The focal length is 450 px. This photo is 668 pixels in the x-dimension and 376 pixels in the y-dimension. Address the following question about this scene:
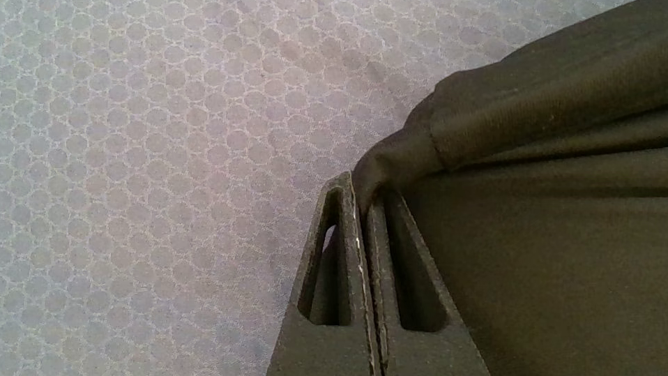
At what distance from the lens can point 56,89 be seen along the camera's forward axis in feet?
0.51

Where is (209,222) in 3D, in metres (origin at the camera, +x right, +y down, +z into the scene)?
(-0.039, 0.011, 0.138)

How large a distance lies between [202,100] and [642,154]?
14.3 centimetres

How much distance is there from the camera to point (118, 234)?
138mm

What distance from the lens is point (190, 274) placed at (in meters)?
0.13

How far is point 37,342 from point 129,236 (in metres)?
0.04

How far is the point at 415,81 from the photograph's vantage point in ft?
0.49

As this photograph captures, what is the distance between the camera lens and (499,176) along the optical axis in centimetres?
14.7

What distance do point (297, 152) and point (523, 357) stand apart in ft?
0.30

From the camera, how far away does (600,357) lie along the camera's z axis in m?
0.13

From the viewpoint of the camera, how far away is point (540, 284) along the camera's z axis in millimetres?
141

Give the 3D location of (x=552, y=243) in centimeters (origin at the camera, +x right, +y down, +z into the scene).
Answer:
(6.9, 1.8, 14.4)

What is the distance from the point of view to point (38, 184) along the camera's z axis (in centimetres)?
14.4

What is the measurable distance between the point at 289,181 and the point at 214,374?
0.06m

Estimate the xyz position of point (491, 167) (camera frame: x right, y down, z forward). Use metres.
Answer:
(0.050, -0.007, 0.146)

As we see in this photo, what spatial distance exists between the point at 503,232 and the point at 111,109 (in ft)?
0.45

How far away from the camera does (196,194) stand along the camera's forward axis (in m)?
0.14

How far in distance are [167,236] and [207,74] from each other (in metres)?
0.06
